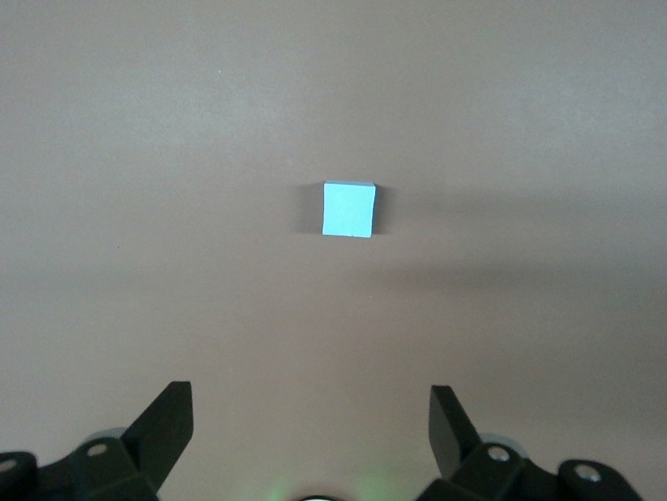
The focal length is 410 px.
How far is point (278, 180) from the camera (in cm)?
52.7
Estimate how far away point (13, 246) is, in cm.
55.9
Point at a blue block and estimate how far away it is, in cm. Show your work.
Location: (348, 200)
Edge pixels: (347, 236), (350, 182)
Span in the image = √((350 − 347)² + (236 − 182)²) = 54 px
Actual span ≈ 6.3 cm
Distance = focal length × actual span ÷ span in the image = 410 × 6.3 ÷ 54 = 47.8 cm
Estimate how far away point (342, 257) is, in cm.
54.9
